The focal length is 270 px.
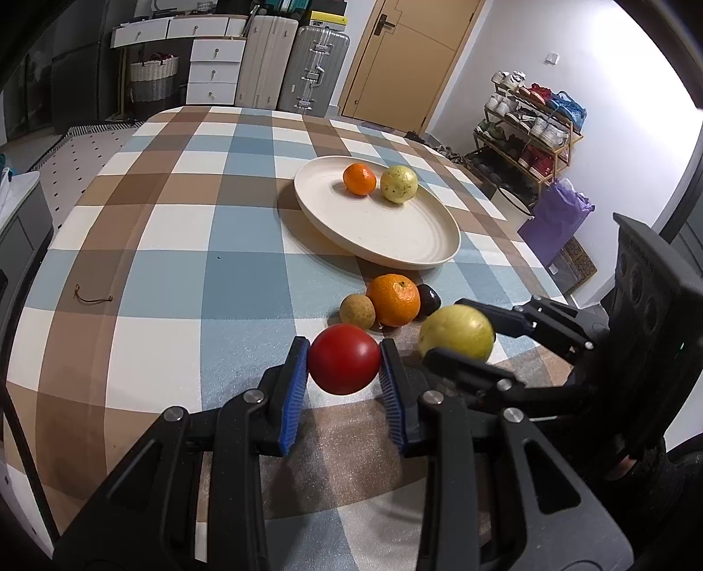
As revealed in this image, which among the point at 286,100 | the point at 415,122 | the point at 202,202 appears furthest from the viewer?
the point at 415,122

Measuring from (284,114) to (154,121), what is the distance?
1.038 ft

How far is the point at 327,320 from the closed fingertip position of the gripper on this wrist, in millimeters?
98

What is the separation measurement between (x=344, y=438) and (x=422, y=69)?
3604 mm

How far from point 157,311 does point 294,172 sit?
0.281 meters

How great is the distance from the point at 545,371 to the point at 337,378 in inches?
12.84

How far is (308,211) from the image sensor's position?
0.271 m

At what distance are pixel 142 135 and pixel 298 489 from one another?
1.852 feet

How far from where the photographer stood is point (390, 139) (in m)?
0.660

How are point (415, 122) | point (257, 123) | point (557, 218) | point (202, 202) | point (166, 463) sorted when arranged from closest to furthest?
point (166, 463), point (202, 202), point (257, 123), point (557, 218), point (415, 122)

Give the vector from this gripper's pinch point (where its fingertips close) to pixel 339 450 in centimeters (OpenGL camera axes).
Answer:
(-0.3, -8.5, -2.6)

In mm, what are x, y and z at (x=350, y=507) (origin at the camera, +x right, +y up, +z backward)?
(4, -153, -129)

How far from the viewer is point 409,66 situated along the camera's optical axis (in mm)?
2428

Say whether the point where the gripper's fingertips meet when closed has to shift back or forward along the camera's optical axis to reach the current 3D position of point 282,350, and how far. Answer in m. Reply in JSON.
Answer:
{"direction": "forward", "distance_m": 0.065}

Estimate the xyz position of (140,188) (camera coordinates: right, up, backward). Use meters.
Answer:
(-0.257, 0.110, -0.258)

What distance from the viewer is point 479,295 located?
0.319 m

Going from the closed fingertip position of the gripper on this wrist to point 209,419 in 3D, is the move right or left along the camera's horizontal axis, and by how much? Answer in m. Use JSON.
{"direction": "left", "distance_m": 0.040}

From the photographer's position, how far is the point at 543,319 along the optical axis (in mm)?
146

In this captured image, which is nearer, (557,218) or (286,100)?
(557,218)

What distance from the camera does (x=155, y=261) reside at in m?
0.205

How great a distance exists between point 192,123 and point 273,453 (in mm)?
579

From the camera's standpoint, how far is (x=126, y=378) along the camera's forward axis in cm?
13.5

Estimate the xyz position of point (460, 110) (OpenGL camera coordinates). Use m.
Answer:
(1.405, 1.989, -2.612)

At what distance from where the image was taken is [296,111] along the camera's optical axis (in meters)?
1.926

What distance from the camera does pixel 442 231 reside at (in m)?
0.365

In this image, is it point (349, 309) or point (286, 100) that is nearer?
point (349, 309)

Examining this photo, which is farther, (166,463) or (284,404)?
(284,404)
